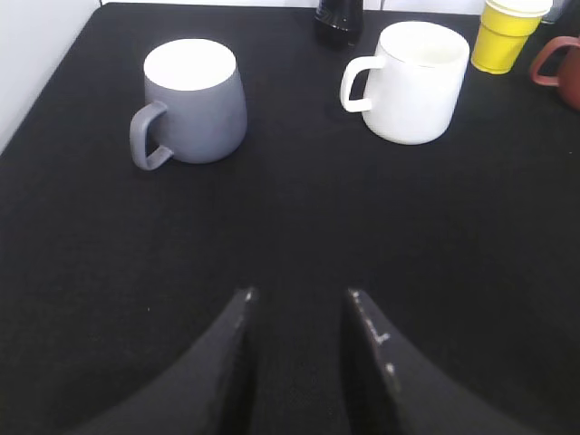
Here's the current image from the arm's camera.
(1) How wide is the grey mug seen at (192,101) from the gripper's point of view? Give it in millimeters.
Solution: 84 millimeters
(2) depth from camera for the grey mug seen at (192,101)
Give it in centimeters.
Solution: 34.3 centimeters
